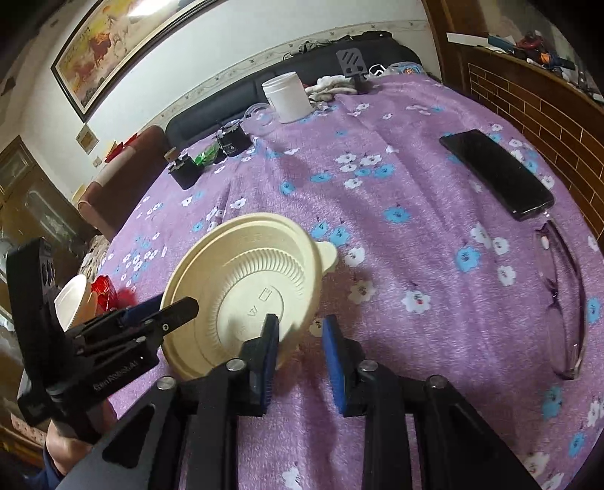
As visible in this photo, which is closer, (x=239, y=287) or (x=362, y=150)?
(x=239, y=287)

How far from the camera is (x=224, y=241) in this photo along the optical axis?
199 mm

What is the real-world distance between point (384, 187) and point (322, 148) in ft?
0.48

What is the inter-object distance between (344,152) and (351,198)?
105 millimetres

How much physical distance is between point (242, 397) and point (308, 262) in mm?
89

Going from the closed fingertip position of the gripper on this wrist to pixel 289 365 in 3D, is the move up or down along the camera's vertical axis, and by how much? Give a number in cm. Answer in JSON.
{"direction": "down", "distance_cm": 4.2}

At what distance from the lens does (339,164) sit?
0.29 m

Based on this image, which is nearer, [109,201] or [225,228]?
[225,228]

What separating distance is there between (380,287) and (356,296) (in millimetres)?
20

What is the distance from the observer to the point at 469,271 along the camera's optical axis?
131mm

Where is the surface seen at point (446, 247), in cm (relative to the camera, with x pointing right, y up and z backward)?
(12.2, 1.1, -16.3)

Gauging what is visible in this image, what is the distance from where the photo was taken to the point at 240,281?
0.20m

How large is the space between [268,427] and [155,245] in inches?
14.10

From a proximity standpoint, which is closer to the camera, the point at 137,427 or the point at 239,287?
the point at 137,427

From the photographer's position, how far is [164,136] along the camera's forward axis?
1567 mm

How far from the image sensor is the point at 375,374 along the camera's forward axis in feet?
0.23

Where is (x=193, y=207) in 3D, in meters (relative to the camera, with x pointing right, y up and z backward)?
(-0.184, 0.093, -0.373)

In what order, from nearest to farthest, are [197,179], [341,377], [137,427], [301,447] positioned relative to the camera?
1. [137,427]
2. [341,377]
3. [301,447]
4. [197,179]

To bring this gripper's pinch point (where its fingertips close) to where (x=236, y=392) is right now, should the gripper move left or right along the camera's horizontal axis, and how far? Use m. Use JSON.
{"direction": "left", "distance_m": 0.022}

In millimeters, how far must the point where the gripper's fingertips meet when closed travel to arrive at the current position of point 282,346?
17

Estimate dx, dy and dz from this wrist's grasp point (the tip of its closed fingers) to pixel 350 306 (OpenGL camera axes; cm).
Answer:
(3.9, 0.1, -4.2)

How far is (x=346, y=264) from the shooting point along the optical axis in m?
0.19

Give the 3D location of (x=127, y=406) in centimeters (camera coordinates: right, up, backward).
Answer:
(-20.4, -17.5, -17.7)

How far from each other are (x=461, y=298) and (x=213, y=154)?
1.732 feet

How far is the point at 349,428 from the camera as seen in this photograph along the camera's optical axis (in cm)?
11.7

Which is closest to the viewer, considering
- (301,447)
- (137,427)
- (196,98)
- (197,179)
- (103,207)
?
(137,427)

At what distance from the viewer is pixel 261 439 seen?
129 mm
